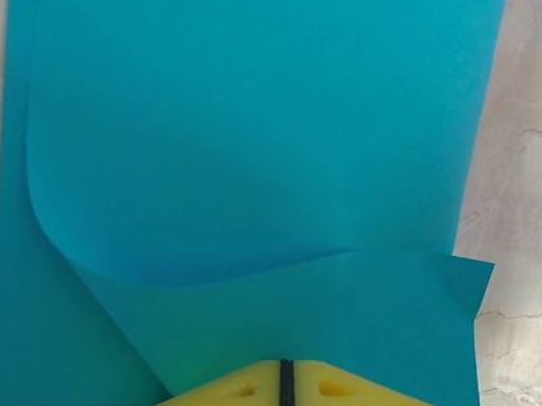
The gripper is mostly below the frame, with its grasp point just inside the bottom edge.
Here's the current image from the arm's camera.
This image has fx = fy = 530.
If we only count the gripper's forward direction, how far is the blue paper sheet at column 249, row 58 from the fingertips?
0.9 centimetres
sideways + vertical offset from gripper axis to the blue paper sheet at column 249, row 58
0.5 centimetres left / 5.5 centimetres up
